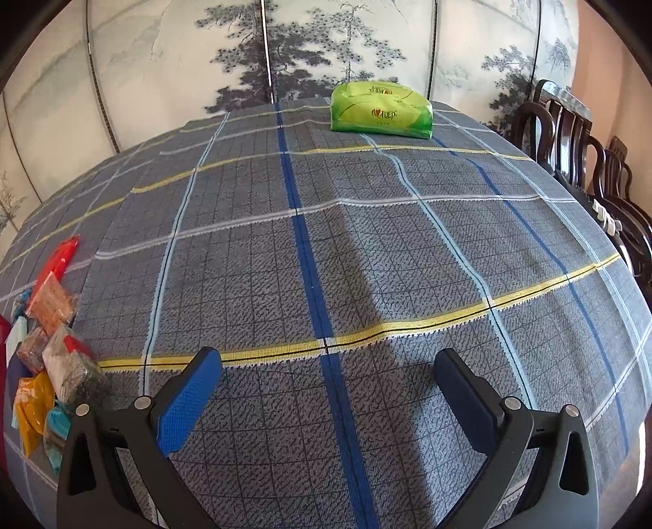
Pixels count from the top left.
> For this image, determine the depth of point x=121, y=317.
Looks like 13.1 centimetres.
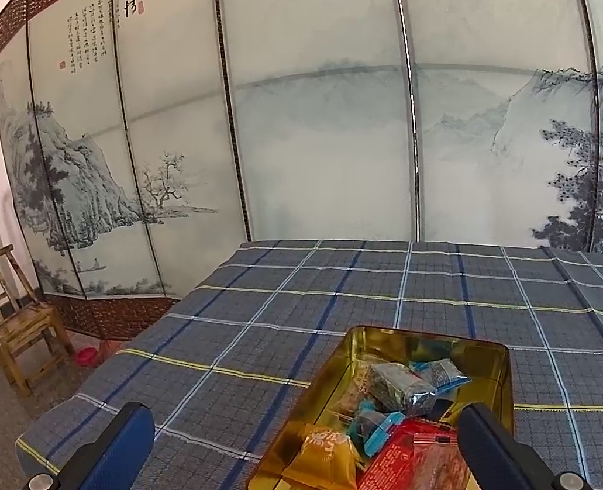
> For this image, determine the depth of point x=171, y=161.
Looks like 114.8 centimetres.
